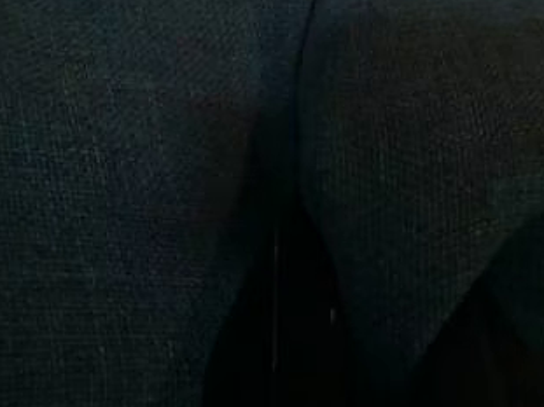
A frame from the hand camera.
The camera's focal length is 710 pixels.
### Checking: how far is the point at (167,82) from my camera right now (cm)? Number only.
9.8

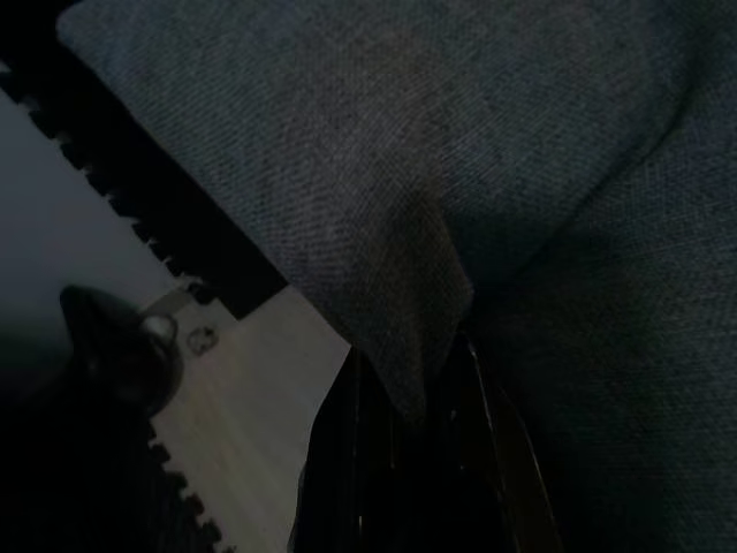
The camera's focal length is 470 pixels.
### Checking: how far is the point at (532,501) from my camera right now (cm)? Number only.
6.3

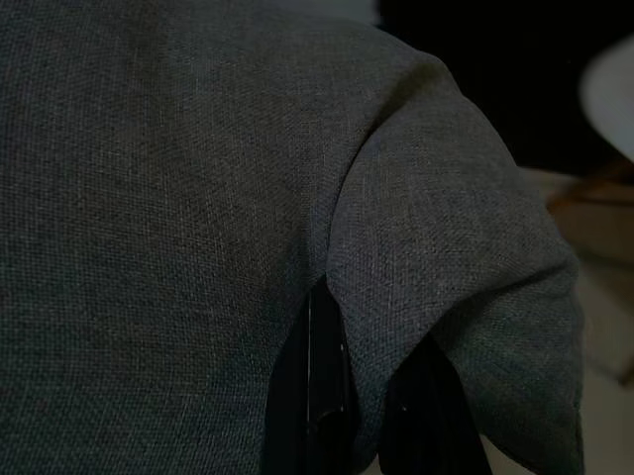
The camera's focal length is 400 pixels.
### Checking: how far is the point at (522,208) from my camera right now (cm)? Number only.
10.3

